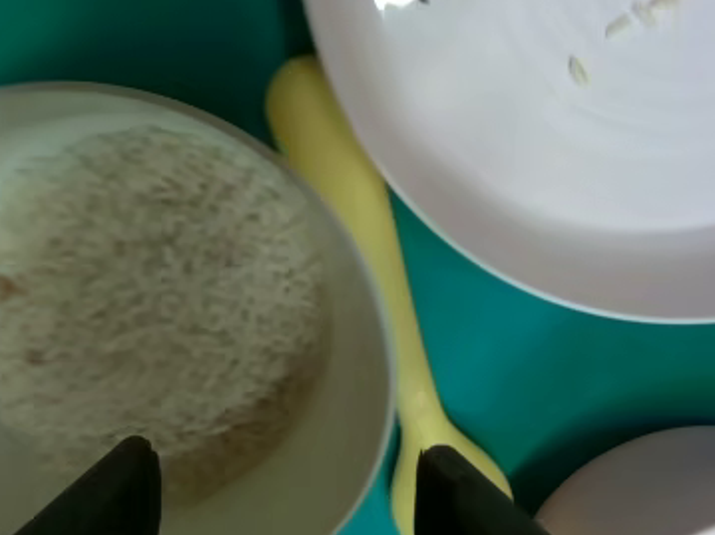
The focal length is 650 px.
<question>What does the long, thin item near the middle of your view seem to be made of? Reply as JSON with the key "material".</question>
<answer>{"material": "plastic"}</answer>
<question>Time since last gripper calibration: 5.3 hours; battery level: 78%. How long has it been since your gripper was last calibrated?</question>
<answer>5.3 hours</answer>
<question>What's the camera's distance to the yellow spoon near (x=353, y=199)? Use a full sentence.</question>
<answer>The estimated depth of the yellow spoon near (x=353, y=199) from the camera is 15.9 cm.</answer>
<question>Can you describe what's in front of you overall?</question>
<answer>I see a pale bowl holding what looks like rice on the left, with a yellow spoon-like utensil lying beside it on a teal surface. At the upper right is a white dish with just a few grains in it, and part of another pale, rounded object shows at the lower right. The dark tips of my gripper are at the bottom edge.</answer>
<question>Next: depth of the point at (x=702, y=66) minus depth of the point at (x=12, y=174). Use a full sentence.</question>
<answer>The depth gap between the point at (x=12, y=174) and the farther point at (x=702, y=66) is 2.5 cm.</answer>
